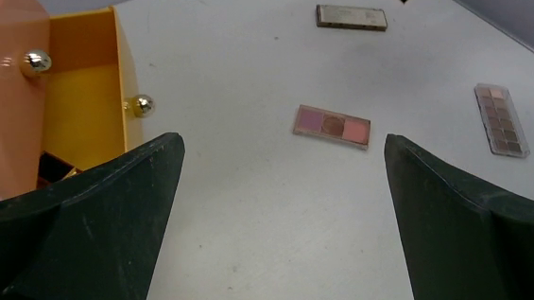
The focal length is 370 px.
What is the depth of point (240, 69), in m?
0.582
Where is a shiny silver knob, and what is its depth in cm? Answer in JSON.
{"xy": [36, 61], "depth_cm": 27.3}
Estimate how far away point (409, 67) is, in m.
0.625
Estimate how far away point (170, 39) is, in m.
0.609
